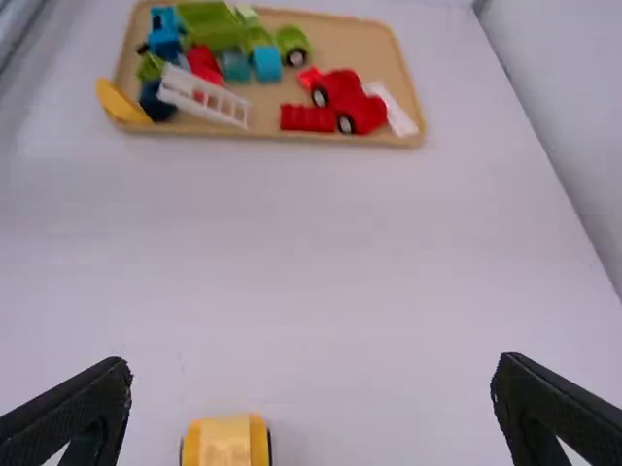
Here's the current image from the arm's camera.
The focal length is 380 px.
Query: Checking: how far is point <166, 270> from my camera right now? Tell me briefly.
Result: That's 33.9 cm.
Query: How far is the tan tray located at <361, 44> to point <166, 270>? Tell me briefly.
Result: Best guess: 44.4 cm.
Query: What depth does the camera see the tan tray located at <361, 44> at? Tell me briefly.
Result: Looks like 57.0 cm.
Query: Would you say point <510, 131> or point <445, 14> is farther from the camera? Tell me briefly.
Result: That's point <445, 14>.
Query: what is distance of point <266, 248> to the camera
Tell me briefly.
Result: 36.6 cm, roughly.
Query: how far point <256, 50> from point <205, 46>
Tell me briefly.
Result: My estimate is 6.1 cm.
